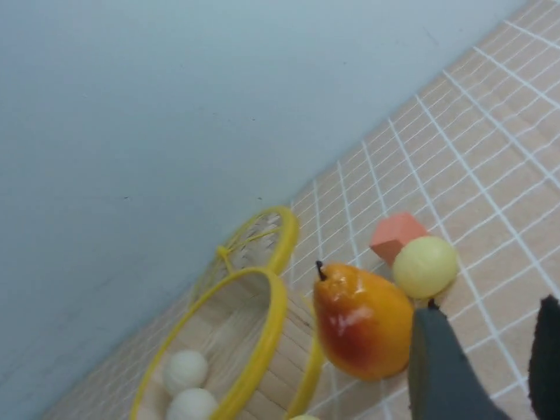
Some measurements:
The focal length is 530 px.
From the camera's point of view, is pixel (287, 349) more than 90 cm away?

No

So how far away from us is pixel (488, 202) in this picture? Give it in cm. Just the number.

45.1

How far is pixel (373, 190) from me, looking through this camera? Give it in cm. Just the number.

62.1

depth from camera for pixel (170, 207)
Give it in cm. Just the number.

81.8

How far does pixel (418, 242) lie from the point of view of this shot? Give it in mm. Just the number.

425

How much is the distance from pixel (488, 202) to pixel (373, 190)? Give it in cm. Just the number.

18.4

